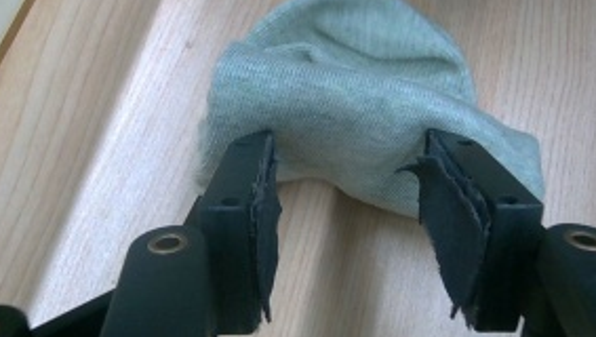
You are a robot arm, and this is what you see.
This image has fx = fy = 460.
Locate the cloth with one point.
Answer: (346, 102)
